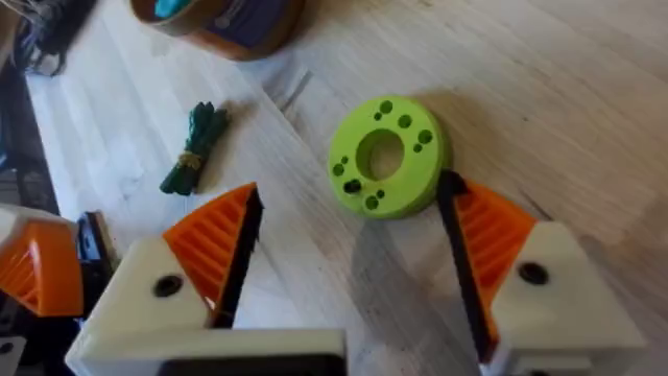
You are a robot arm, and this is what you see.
### What's the z-distance of the lime-green disc at column 412, row 167 from the camera? A rough figure will do. Don't use digits.
twenty-six centimetres

### What's the distance to the small green vegetable at column 193, row 147 from the camera position? A rough figure will do. Don't use digits.
thirty-nine centimetres

### Quick one: depth of the surface at column 128, row 198? A rough figure will do. Don't use digits.
forty-seven centimetres

### Is the distance from the camera to the surface at column 342, row 76 smaller than the distance from the camera to the surface at column 153, row 148?
yes

### What's the z-distance of the surface at column 172, row 25 from the camera? A rough figure will do. Don't use digits.
thirty-one centimetres

